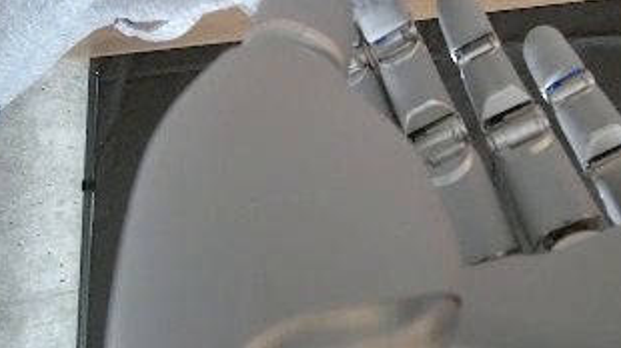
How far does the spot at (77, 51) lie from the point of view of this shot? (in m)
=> Maybe 1.035m.
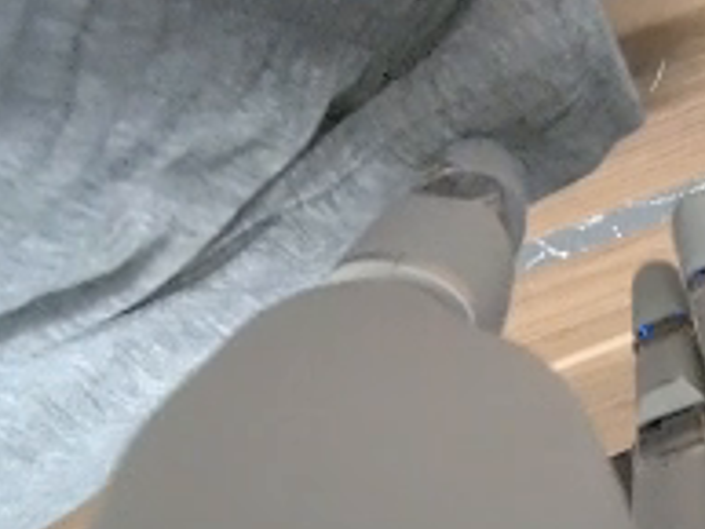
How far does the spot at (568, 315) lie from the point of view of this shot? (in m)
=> Maybe 0.313m.
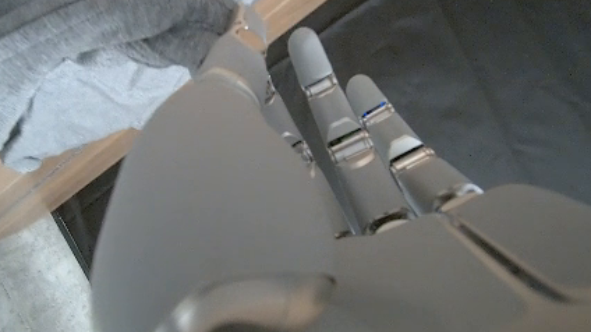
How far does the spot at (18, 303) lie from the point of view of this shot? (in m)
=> Maybe 0.809m.
